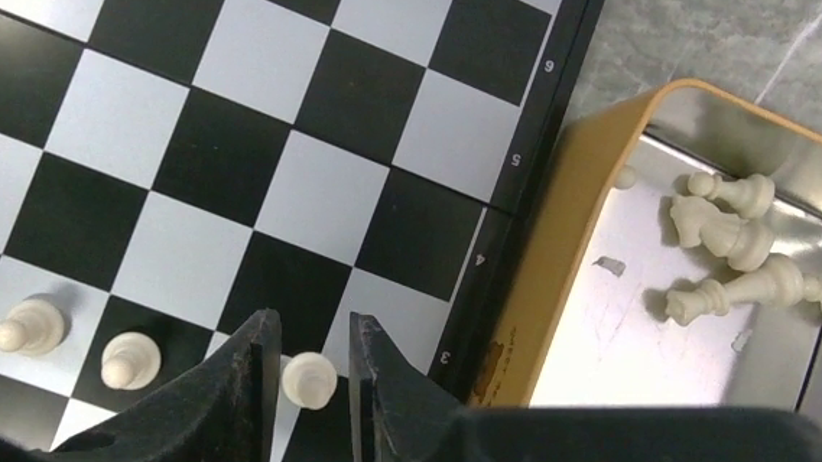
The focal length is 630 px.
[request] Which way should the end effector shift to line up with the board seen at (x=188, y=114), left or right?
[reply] left
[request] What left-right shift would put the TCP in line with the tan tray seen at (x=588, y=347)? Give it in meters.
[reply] 0.091 right
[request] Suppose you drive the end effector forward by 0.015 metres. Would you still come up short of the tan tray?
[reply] yes
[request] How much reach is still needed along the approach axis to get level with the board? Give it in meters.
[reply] 0.065
